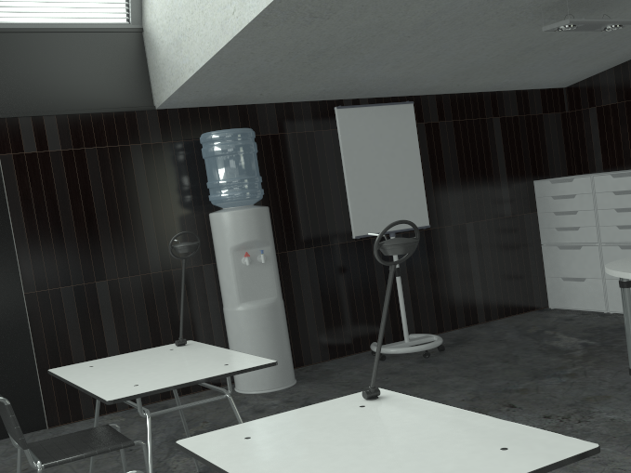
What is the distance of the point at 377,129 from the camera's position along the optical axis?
611 centimetres

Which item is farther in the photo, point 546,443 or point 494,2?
point 494,2

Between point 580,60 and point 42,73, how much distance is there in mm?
4208

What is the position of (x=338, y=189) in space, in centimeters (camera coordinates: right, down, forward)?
(18, -37, 639)

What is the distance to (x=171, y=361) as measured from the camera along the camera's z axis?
351 cm

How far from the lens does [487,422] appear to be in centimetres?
215

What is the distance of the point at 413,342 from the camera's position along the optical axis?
621 centimetres

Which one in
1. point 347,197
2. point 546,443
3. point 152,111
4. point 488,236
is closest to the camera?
point 546,443

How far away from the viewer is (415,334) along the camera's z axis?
647 cm

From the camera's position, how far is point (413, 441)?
206cm

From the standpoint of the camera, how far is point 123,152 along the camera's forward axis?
18.1ft

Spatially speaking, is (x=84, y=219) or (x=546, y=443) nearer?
(x=546, y=443)

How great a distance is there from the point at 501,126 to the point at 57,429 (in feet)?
14.7

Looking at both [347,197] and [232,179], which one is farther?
[347,197]

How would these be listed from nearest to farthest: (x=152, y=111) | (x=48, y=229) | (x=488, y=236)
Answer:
1. (x=48, y=229)
2. (x=152, y=111)
3. (x=488, y=236)

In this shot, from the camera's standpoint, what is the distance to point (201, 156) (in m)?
5.80

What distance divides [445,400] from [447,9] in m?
2.28

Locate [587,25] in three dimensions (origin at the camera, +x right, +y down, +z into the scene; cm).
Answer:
(168, -130, 513)

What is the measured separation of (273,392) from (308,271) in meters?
1.09

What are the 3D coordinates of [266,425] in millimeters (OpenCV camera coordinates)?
(-142, 544, 2362)

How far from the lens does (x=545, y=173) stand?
756 cm

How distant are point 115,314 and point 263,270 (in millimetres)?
1023

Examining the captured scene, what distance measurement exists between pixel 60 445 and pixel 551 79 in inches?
216
